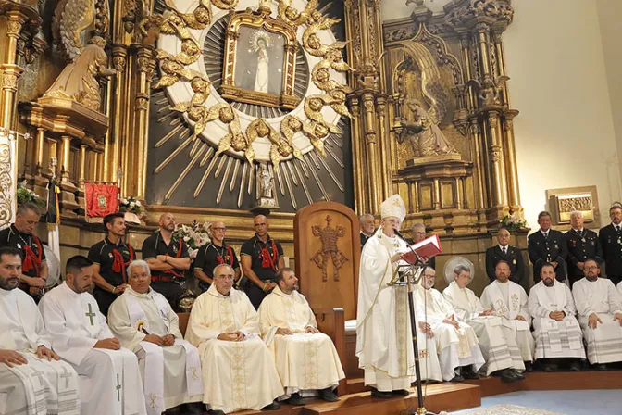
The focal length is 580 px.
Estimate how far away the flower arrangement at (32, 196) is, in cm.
609.0
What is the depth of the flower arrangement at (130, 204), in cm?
754.3
